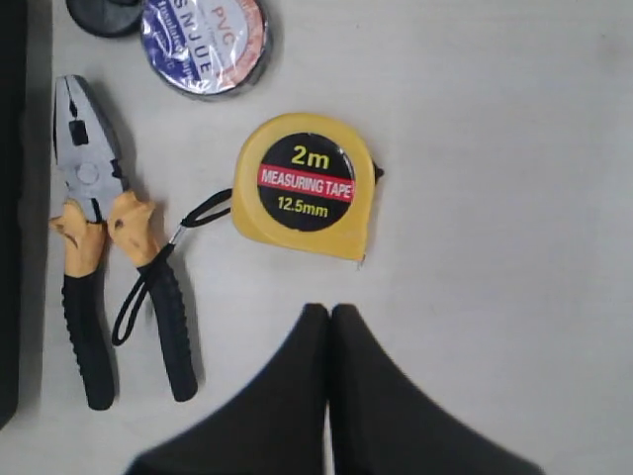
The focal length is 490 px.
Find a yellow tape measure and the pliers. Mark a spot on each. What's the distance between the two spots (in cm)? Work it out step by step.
Yellow tape measure: at (307, 175), depth ≈ 19.7 cm
Pliers: at (102, 205), depth ≈ 21.2 cm
Offset in the image plane ≈ 8.9 cm
Depth offset = 21.2 − 19.7 = 1.5 cm
Straight-line distance = √(offset in the image plane² + depth offset²) = √(8.9² + 1.5²) = 9.0 cm
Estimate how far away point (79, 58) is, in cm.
22.0
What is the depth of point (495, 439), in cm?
23.0
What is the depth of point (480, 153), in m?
0.21
